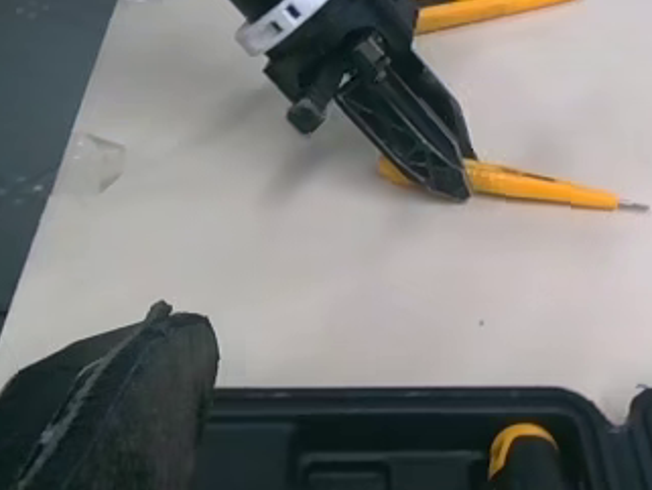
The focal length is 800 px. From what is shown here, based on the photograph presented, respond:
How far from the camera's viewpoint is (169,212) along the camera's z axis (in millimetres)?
353

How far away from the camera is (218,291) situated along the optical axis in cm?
31.9

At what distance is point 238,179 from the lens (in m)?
0.367

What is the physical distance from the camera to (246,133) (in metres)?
0.393

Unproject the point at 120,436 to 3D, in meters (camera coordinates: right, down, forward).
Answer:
(-0.018, 0.017, 0.072)

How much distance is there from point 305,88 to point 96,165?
111 millimetres

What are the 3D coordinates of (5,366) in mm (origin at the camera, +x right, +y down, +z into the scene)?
(-111, 43, 295)

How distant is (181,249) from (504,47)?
232mm

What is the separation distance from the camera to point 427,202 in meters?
0.356

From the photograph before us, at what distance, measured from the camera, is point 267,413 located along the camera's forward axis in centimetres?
25.5

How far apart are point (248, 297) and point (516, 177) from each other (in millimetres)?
131

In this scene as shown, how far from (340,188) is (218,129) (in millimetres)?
73

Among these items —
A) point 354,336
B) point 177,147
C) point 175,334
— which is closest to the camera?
point 175,334

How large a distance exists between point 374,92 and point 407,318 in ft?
0.301

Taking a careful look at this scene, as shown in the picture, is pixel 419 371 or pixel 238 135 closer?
pixel 419 371

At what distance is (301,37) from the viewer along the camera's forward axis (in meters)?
0.313

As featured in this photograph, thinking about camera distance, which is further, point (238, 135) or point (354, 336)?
point (238, 135)

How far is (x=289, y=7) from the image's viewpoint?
11.93 inches

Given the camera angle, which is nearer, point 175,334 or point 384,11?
point 175,334

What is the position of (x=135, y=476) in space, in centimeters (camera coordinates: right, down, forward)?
(-1.7, 2.1, 7.5)

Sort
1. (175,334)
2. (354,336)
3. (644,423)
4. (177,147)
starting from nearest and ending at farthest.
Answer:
(175,334) < (644,423) < (354,336) < (177,147)

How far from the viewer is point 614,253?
1.094 ft

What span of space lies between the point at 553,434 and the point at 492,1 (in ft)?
0.993
